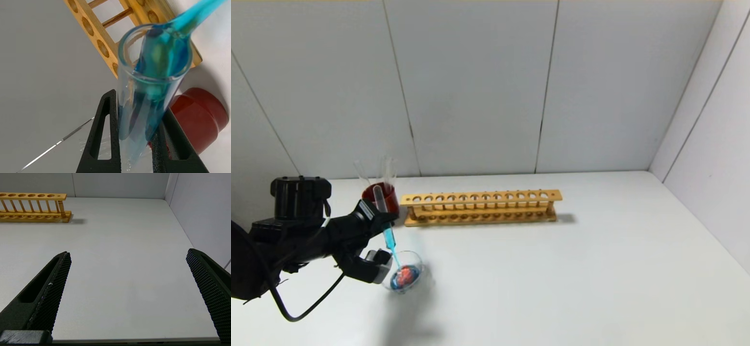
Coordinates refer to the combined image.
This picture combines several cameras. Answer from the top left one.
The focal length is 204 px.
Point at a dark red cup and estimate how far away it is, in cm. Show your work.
Position in the image: (198, 118)
Endpoints: (186, 90), (216, 139)
Span in the image = sqrt((216 - 186)^2 + (139 - 90)^2) = 57 px
Actual span: about 7.3 cm
Distance = focal length * actual span / span in the image = 204 * 7.3 / 57 = 26.1 cm
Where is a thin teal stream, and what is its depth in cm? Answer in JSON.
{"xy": [198, 10], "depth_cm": 19.3}
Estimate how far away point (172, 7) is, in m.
0.23
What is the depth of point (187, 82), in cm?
29.1
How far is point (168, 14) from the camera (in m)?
0.23
